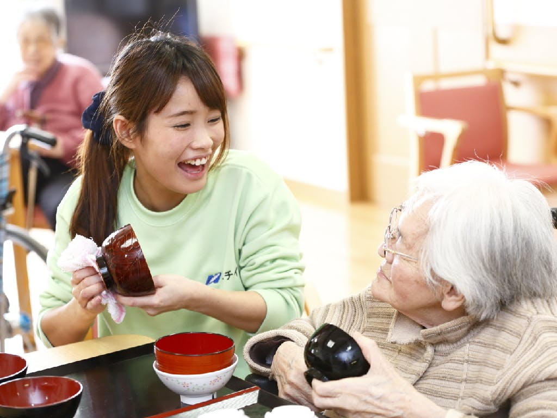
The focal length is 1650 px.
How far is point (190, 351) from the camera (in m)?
2.441
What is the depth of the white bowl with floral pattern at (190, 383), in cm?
241.6
